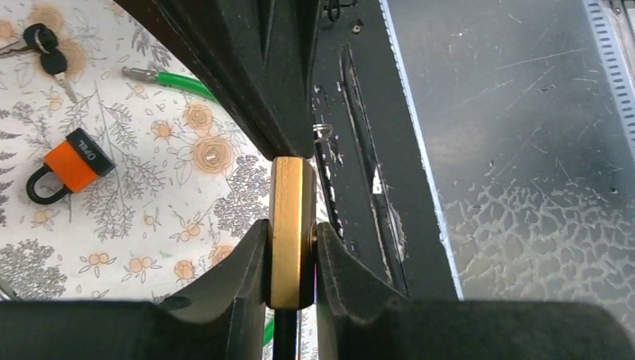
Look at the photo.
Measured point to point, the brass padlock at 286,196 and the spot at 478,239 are 41 cm apart.
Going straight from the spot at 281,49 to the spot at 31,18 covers 37 cm.
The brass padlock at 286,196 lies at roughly 12 cm from the camera.
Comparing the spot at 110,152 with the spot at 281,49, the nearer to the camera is the spot at 281,49.
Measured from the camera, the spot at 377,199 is 44 cm away.
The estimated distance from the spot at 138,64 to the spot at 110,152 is 9 cm.
